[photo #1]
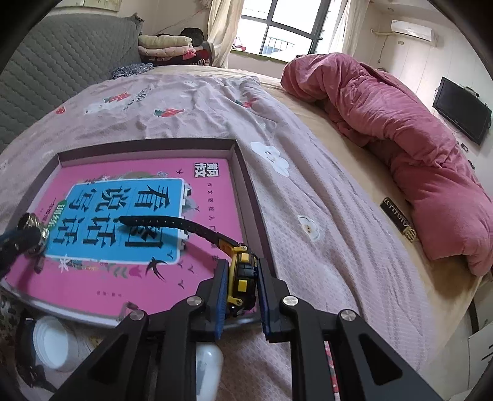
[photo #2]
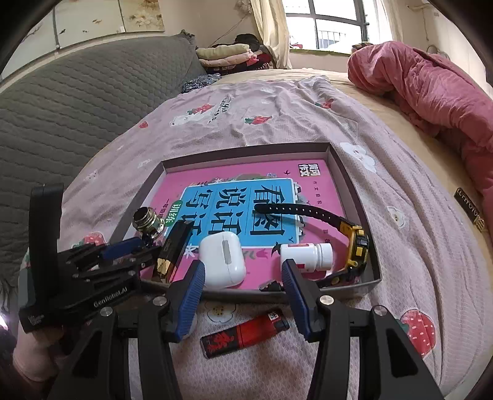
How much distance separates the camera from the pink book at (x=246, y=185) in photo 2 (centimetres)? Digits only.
27.0
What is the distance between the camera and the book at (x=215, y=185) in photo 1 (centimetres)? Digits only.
22.1
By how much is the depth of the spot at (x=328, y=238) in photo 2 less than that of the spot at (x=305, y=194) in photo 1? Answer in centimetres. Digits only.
7.6
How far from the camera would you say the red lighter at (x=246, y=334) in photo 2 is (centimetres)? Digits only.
14.2
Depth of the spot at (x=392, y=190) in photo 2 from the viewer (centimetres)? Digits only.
22.4
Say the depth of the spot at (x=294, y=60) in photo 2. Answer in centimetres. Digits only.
195.4
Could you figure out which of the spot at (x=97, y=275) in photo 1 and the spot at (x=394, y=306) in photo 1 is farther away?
spot at (x=394, y=306) in photo 1
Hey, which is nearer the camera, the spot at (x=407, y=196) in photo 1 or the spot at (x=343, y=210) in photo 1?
spot at (x=343, y=210) in photo 1
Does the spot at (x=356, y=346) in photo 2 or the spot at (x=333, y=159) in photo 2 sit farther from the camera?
spot at (x=333, y=159) in photo 2
